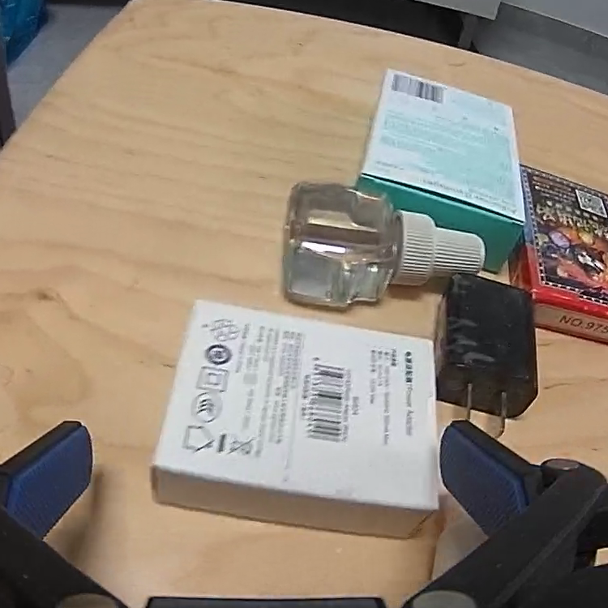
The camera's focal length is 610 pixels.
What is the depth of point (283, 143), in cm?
28.9
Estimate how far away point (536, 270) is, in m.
0.23
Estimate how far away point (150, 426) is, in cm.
18.3
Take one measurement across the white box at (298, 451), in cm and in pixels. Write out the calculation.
True size ≈ 6.1 cm
Edges: (287, 523), (319, 321)
Size in the image = √((319 − 287)² + (523 − 321)²) = 205 px
